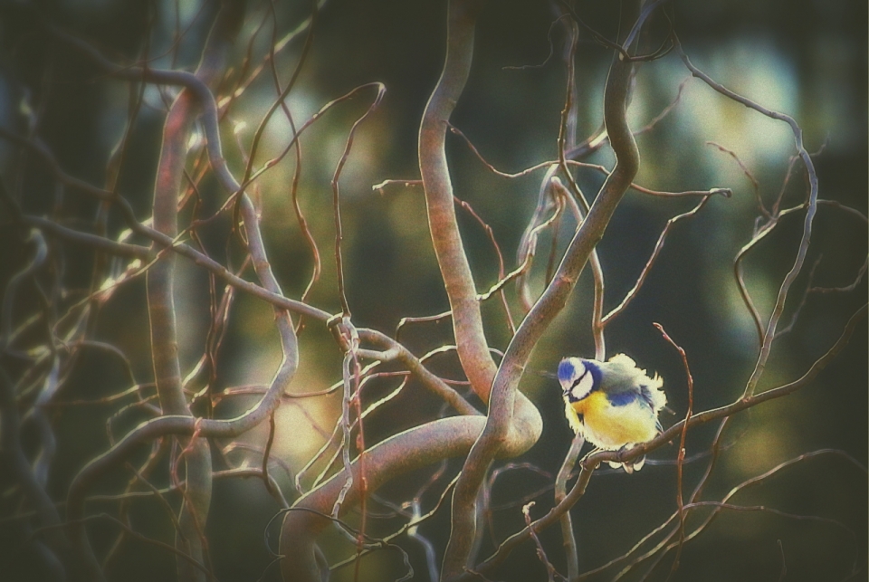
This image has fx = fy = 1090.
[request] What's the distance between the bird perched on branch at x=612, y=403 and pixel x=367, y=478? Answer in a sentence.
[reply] The distance of the bird perched on branch at x=612, y=403 from pixel x=367, y=478 is about 17.3 cm.
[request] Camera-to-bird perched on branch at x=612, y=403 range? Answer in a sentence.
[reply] The bird perched on branch at x=612, y=403 sits 73.2 cm from the camera.
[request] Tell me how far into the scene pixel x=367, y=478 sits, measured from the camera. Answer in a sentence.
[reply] The camera sees pixel x=367, y=478 at a depth of 69.5 cm.
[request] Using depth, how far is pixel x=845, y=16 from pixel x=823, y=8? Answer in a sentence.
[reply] Measured in 3D, the distance from pixel x=845, y=16 to pixel x=823, y=8 is 1.8 cm.
